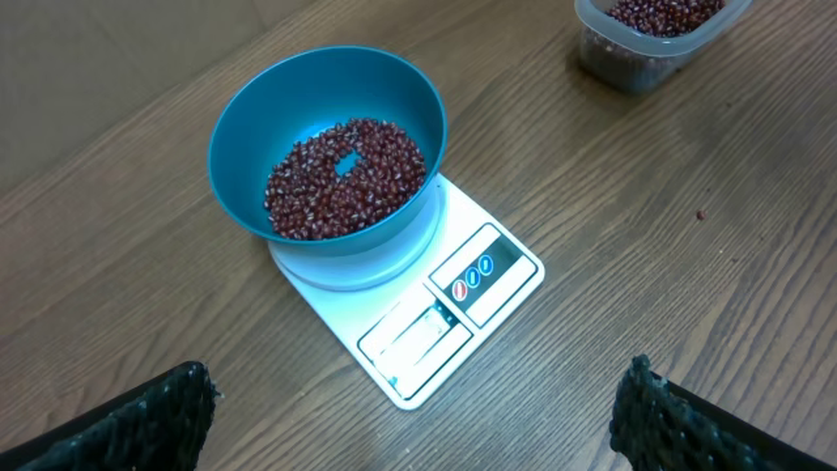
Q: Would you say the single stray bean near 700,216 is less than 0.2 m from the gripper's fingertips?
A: no
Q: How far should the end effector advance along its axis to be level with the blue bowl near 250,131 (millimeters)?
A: That'd be 261 mm.
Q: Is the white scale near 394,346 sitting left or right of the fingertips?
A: For the white scale near 394,346, it's left.
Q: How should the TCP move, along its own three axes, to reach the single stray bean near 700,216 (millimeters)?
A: Shift 233 mm to the right, 67 mm down and 253 mm forward.
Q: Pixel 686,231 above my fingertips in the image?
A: Yes.
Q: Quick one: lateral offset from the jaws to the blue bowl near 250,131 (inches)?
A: It comes to 5.2 in to the left.
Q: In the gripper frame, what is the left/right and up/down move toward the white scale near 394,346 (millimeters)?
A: To line the gripper up with the white scale near 394,346 in its own frame, it should move 19 mm to the left and 134 mm down.
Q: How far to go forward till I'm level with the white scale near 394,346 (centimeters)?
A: That'd be 17.1 cm.
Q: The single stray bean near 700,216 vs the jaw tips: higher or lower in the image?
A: In the image, the single stray bean near 700,216 appears higher than the jaw tips.
